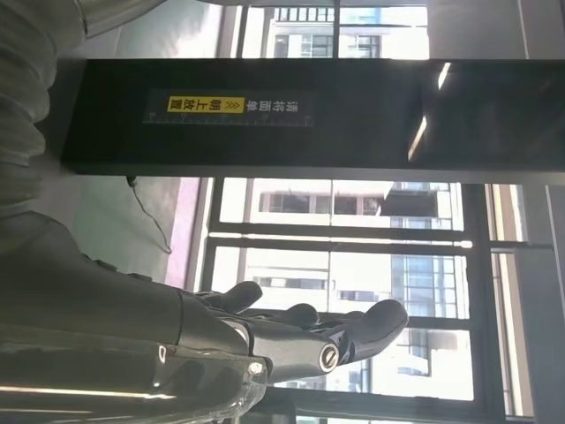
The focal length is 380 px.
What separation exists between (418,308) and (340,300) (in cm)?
56.0

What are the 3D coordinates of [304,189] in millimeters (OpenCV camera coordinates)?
(181, -183, 3113)

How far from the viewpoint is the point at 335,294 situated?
2792 millimetres

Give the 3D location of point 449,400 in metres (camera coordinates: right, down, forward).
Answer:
(1.097, 1.237, 2.399)

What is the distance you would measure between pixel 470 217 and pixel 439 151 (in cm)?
267.3

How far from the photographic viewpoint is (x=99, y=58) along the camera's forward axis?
50.6 centimetres

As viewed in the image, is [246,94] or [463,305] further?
[463,305]

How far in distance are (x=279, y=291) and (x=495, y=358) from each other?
5.127 feet

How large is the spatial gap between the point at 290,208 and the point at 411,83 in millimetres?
2672

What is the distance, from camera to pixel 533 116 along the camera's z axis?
39.1cm

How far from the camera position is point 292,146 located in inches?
16.32

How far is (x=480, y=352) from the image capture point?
2459 mm

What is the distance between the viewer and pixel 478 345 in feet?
8.130

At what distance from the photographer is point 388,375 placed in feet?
8.307

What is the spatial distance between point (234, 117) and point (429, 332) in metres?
2.572

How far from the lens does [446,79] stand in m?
0.414

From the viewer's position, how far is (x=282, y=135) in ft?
1.376

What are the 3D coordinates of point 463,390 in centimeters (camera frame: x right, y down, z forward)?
(119.5, 117.9, 240.7)

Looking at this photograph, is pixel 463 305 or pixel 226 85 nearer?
pixel 226 85

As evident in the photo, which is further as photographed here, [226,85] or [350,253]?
[350,253]

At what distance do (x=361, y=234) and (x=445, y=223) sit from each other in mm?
630
